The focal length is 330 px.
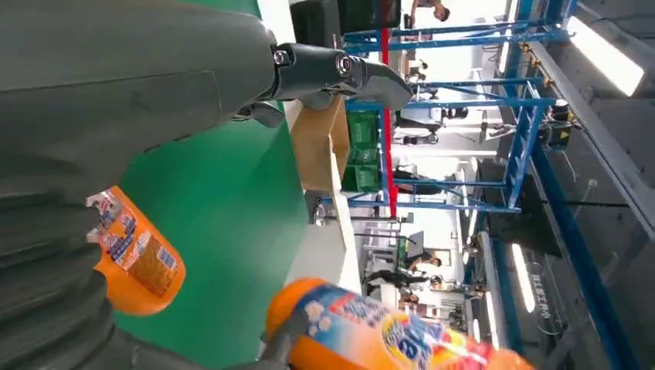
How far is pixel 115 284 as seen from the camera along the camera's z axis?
32.4 centimetres

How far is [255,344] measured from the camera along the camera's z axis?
0.712m
